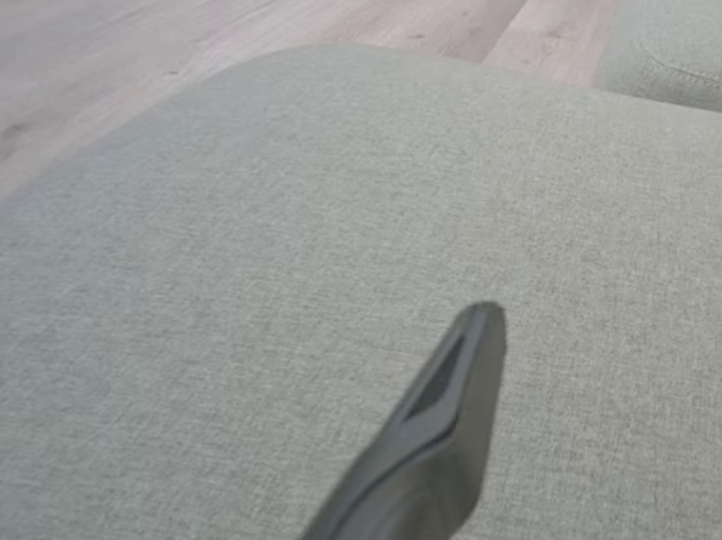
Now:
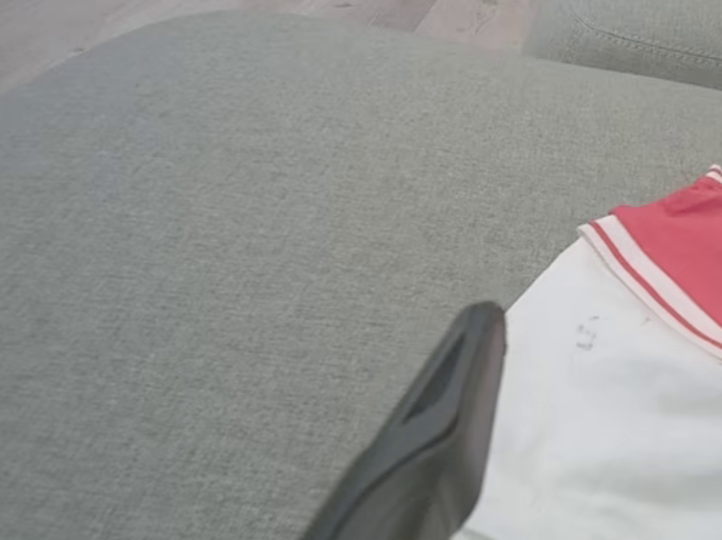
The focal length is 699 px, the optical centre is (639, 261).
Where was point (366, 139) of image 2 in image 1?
[470, 164]
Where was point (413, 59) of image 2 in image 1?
[506, 91]
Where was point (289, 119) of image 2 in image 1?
[401, 144]
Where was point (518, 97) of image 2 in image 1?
[603, 129]
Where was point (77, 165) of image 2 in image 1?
[220, 179]
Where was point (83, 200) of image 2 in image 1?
[228, 210]
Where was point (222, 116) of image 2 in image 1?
[342, 139]
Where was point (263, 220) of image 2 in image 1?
[386, 234]
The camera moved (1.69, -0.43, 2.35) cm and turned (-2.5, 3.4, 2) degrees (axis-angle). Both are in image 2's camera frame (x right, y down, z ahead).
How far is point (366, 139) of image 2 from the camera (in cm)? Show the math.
Match in image 1: (470, 164)
Lens distortion: small
Without the rotation = (470, 164) rotated by (2.5, -3.4, -2) degrees = (420, 138)
Shift in x = 420 - 366 = 54 px
Pixels from centre = 420 - 639 = -219 px
Depth = (focal length * move right - pixels from centre * move ahead) / shift = (699 * 1.69 - (-219) * 2.35) / 54 = (1181.31 - (-514.65)) / 54 = 1695.96 / 54 = 31.4 cm
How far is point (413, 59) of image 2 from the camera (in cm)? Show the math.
Match in image 1: (506, 91)
Lens distortion: small
Without the rotation = (506, 91) rotated by (2.5, -3.4, -2) degrees = (454, 61)
Shift in x = 454 - 413 = 41 px
Pixels from centre = 454 - 639 = -185 px
Depth = (focal length * move right - pixels from centre * move ahead) / shift = (699 * 1.69 - (-185) * 2.35) / 41 = (1181.31 - (-434.75)) / 41 = 1616.06 / 41 = 39.4 cm
